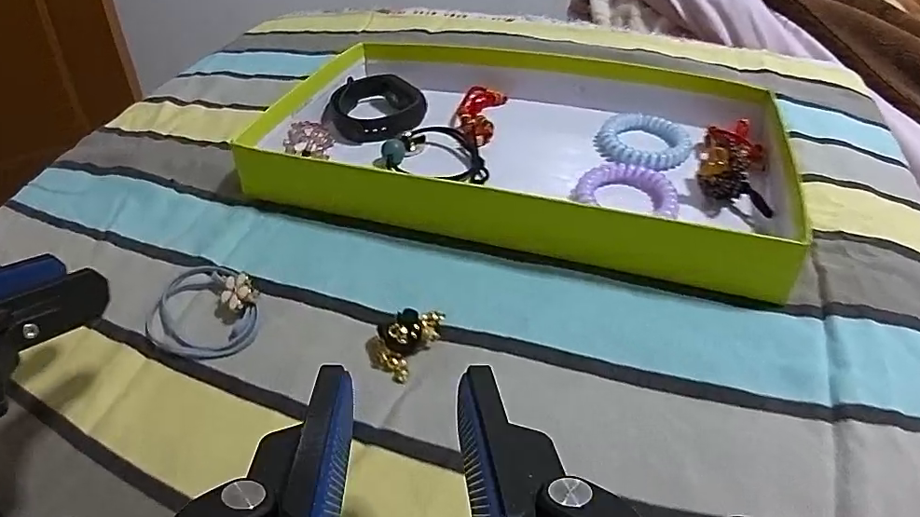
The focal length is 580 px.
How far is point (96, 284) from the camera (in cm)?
17.9
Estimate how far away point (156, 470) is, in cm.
18.1
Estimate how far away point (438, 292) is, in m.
0.24
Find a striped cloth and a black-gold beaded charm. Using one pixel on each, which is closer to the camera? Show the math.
Striped cloth: at (836, 415), depth ≈ 15.9 cm
Black-gold beaded charm: at (406, 332), depth ≈ 21.0 cm
Comparison: 15.9 < 21.0
Closer to the camera: striped cloth
